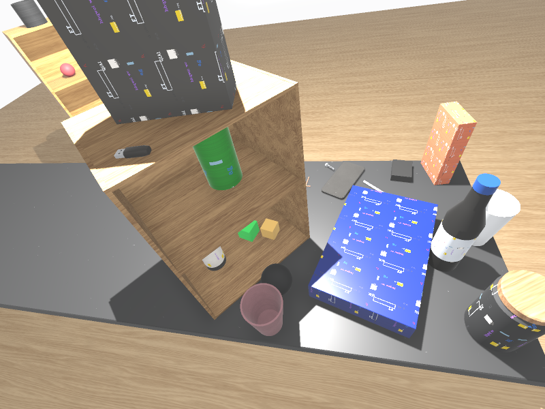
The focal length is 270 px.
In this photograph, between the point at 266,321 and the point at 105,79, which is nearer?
the point at 105,79

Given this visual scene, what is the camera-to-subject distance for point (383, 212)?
2.031 ft

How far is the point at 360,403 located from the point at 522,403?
0.543 meters

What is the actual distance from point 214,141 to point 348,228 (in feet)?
1.136

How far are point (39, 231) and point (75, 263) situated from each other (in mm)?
226

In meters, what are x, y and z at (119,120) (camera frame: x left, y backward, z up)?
(0.212, -0.375, 0.116)

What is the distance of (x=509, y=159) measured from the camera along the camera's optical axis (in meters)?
1.681

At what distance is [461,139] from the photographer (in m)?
0.610

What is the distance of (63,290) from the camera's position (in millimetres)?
667

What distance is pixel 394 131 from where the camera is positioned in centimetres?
203.4

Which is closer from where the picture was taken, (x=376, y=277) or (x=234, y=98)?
(x=234, y=98)

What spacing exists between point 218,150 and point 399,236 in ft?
1.342

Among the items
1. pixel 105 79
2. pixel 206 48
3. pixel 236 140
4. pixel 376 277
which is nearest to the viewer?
pixel 206 48

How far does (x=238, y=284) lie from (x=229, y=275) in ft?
0.107

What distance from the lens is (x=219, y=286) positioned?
0.605m

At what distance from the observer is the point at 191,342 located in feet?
4.021

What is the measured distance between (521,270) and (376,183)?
391 mm

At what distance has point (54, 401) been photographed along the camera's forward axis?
3.759 ft

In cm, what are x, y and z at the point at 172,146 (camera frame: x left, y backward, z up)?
(11.9, -32.1, 6.9)

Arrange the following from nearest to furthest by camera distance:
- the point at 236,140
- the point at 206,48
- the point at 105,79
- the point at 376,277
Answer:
the point at 206,48, the point at 105,79, the point at 376,277, the point at 236,140

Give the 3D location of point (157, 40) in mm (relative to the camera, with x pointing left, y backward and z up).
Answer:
(127, -300, 182)

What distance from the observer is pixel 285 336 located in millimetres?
521
